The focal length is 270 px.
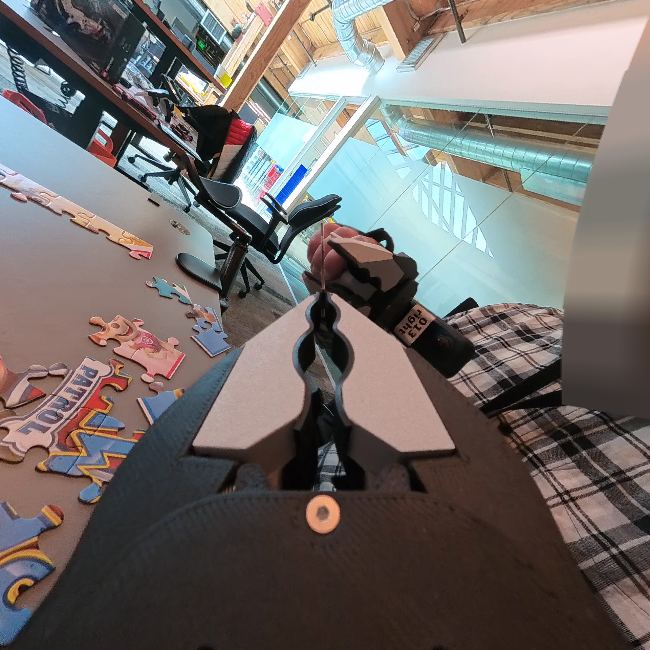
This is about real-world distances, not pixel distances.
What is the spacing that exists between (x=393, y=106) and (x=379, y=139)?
2.368ft

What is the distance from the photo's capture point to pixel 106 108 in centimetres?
112.2

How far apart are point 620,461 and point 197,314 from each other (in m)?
0.42

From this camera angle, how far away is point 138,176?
238.2cm

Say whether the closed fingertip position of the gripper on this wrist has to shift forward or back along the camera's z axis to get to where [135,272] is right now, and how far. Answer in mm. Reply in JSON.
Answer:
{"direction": "forward", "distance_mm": 150}

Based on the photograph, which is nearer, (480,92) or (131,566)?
(131,566)

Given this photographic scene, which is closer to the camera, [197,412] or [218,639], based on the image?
[218,639]

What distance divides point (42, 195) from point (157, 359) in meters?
0.23

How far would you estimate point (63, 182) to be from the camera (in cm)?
32.5

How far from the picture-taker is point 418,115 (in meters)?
3.66

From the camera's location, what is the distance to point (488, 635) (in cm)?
3.7

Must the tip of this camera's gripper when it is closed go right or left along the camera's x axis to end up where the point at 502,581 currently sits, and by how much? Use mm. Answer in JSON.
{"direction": "right", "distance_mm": 27}

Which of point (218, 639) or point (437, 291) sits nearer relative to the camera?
point (218, 639)

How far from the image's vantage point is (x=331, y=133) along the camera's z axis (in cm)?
461.2

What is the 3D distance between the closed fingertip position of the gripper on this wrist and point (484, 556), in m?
0.12

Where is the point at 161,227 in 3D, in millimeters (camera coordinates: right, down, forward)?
(-253, -151, 423)

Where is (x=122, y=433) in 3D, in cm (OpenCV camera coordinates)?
(-13.2, 7.0, 17.7)

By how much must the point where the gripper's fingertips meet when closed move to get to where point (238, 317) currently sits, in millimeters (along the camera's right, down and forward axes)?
(-601, -35, 1737)

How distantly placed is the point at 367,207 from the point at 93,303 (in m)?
2.97

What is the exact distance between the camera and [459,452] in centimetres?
6.3

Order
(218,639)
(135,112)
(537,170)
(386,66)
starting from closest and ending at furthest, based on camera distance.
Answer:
(218,639) → (135,112) → (537,170) → (386,66)

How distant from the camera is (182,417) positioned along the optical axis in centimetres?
7.1

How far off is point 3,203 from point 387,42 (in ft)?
18.64

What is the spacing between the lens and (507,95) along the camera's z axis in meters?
2.11

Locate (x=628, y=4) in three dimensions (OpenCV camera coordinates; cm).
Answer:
(189.4, -199.9, 170.0)

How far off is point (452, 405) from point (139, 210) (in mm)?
501

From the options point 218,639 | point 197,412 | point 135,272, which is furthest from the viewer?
point 135,272
